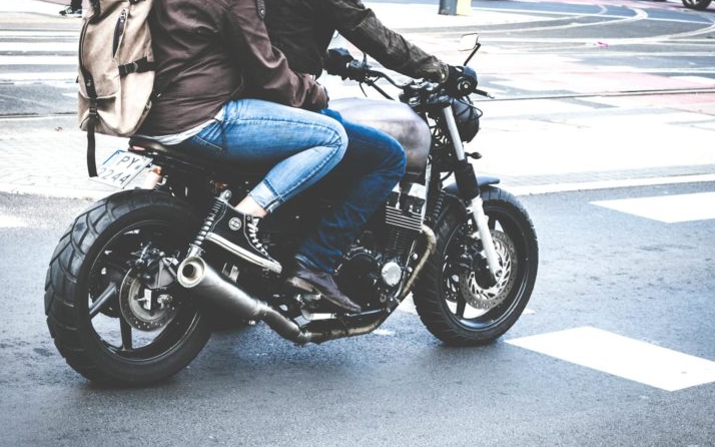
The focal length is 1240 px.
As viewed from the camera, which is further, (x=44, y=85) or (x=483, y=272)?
(x=44, y=85)

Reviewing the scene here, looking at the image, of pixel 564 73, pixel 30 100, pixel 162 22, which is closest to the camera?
pixel 162 22

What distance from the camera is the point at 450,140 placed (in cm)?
526

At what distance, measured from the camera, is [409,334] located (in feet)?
18.8

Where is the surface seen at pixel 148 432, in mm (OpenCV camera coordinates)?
(-723, 723, 4282)

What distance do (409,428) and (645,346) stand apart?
5.53 ft

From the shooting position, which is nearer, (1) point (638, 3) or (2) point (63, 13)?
(2) point (63, 13)

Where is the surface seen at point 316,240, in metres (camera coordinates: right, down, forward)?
(-0.16, 0.06, 4.85)

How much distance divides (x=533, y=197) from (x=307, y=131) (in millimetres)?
4622

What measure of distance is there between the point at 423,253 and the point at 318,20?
1.14 m

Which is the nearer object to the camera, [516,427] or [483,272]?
[516,427]

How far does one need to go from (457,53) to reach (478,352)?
502 inches

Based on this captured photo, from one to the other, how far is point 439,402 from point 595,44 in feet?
58.1

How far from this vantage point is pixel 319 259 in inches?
191

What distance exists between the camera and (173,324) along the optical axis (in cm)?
471

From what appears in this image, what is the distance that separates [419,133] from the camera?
5.07 m

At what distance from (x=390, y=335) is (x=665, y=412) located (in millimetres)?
1353

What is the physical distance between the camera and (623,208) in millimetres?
8895

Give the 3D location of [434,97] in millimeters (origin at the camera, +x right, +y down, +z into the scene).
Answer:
(318, -521, 5140)

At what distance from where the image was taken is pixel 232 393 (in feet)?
15.6

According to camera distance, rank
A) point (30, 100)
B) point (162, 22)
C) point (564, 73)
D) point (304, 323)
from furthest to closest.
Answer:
1. point (564, 73)
2. point (30, 100)
3. point (304, 323)
4. point (162, 22)

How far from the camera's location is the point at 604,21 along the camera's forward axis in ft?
88.5

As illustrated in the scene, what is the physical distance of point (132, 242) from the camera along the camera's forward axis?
4.52 metres
